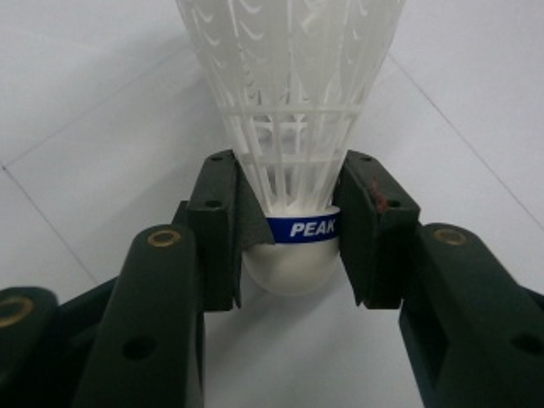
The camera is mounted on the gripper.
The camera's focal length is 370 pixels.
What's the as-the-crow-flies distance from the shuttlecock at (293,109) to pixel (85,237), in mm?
71 millimetres
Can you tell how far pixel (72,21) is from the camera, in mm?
117 millimetres
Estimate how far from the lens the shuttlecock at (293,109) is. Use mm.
75 millimetres
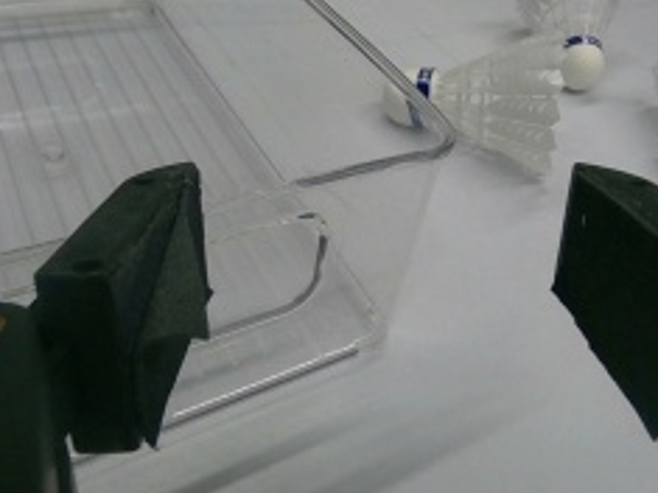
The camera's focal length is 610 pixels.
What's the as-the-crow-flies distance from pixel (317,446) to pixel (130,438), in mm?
89 millimetres
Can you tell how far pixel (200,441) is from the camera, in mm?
159 millimetres
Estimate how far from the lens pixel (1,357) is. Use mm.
69 millimetres
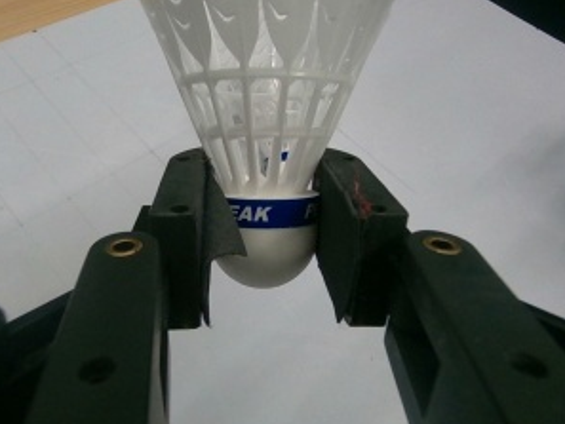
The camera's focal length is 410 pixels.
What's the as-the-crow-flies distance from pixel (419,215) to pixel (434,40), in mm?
202 millimetres
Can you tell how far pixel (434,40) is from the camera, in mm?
394 millimetres
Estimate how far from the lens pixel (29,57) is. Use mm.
284 millimetres
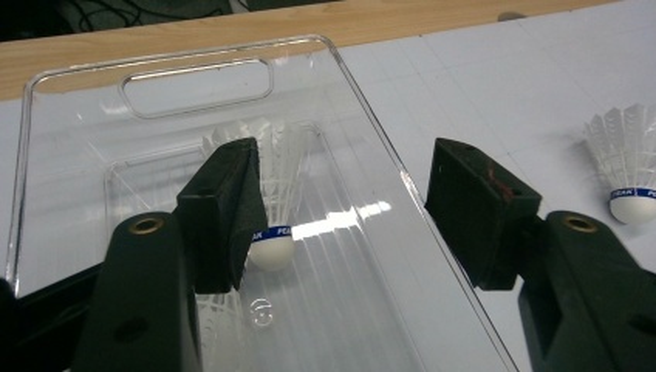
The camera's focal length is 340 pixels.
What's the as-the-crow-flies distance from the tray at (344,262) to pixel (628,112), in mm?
225 millimetres
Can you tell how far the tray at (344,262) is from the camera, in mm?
209 millimetres
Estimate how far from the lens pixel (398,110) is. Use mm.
281 millimetres
